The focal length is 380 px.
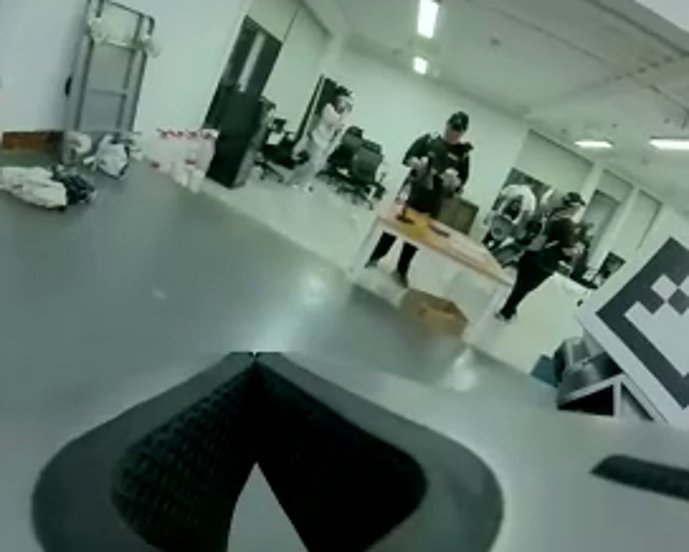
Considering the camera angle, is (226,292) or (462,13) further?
(462,13)

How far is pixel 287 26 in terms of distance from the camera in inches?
185.80

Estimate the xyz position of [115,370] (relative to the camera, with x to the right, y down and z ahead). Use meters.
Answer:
(-0.673, 0.324, 1.061)

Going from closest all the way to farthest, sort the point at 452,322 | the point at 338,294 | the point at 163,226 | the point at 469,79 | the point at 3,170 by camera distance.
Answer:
the point at 3,170 → the point at 163,226 → the point at 338,294 → the point at 452,322 → the point at 469,79

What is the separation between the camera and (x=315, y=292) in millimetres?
2269

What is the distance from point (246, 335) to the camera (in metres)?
1.592

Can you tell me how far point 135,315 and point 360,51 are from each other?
6.073 m

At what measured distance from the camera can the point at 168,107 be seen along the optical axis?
2.901 metres

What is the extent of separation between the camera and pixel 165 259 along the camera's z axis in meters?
1.734

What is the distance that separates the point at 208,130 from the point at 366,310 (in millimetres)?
2733

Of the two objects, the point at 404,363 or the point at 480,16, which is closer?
the point at 404,363

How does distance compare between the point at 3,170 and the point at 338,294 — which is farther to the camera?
the point at 338,294

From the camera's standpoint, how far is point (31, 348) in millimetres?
919

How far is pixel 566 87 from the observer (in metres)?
4.533

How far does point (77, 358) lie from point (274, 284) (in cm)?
119.6

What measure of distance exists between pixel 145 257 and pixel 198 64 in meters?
2.331

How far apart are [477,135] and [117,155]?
5.873 m

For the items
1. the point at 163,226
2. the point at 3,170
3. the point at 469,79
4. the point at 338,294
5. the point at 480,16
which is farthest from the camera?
the point at 469,79

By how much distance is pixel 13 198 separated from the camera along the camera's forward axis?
4.495 ft

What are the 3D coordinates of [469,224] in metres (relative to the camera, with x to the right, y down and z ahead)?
(2.237, -0.856, 6.914)

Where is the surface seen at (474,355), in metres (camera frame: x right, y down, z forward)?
(0.829, 0.519, 2.553)

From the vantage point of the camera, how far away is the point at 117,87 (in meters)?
2.076

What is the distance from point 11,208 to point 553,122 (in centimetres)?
730.9
